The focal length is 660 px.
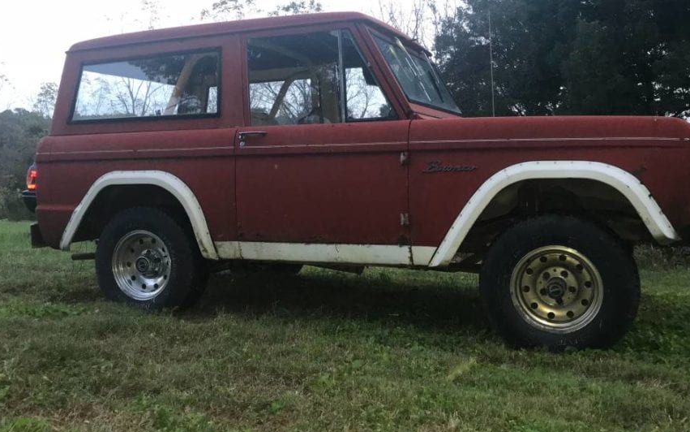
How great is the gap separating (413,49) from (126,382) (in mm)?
3415

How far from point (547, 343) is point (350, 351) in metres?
1.17

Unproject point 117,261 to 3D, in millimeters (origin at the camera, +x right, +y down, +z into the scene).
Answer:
(-1812, 357, 5194)

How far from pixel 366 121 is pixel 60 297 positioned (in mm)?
3165

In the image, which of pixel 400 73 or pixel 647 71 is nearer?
pixel 400 73

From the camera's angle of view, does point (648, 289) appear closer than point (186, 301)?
No

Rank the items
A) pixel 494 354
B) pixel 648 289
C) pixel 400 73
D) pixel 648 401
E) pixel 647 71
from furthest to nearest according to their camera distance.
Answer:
1. pixel 647 71
2. pixel 648 289
3. pixel 400 73
4. pixel 494 354
5. pixel 648 401

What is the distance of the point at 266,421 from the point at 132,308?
2347 mm

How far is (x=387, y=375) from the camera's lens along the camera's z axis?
344 centimetres

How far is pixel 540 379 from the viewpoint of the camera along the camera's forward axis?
336cm

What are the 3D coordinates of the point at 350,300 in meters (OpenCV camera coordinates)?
(0.05, 0.71, 5.58)

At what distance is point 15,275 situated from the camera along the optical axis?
663 centimetres

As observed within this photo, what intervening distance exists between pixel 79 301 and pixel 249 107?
223 cm

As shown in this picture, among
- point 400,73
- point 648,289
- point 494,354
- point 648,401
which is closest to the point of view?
point 648,401

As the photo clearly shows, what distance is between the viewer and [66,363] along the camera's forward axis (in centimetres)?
357

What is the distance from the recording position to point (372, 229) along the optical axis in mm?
4378

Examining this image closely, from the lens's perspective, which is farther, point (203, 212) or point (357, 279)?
point (357, 279)

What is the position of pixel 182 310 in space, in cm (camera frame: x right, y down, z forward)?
(-125, 73, 504)

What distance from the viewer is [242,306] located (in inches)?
212

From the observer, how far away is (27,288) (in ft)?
19.7

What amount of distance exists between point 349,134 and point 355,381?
1.74 m

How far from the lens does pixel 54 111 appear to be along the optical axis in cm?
536

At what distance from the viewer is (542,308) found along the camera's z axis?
160 inches
